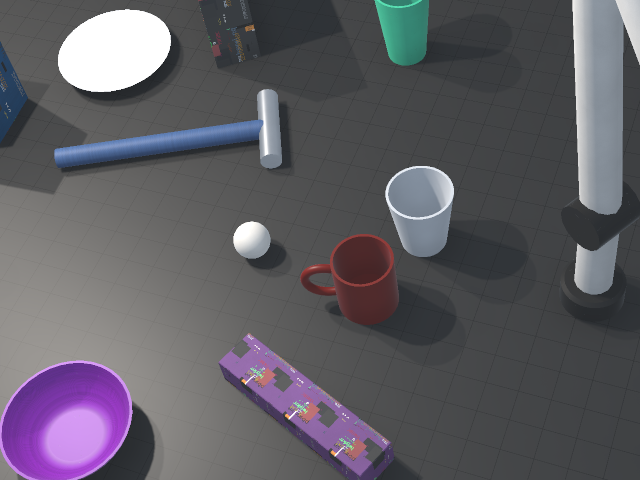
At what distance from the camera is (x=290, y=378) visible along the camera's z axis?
3.828 ft

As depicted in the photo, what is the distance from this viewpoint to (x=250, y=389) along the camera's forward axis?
1.170 metres

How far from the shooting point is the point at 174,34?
1556 mm

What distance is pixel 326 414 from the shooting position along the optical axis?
1137 millimetres

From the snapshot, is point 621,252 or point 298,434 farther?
point 621,252

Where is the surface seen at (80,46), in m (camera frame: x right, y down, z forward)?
(-0.330, -0.267, 1.550)

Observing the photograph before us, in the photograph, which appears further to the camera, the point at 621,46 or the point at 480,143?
the point at 480,143

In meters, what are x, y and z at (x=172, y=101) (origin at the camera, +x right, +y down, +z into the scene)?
(-0.194, -0.182, 1.480)

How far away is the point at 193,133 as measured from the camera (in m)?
1.406

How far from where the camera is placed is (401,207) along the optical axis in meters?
1.276

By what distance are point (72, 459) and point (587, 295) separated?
56.8 cm

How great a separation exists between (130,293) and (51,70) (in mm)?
409

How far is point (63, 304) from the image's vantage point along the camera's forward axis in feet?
4.292

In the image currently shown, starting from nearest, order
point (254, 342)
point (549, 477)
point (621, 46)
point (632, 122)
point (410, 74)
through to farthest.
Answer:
point (621, 46) → point (549, 477) → point (254, 342) → point (632, 122) → point (410, 74)

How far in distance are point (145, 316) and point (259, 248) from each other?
0.151 metres

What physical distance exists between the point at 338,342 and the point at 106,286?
0.949ft

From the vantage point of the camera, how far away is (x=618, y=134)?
1.003m
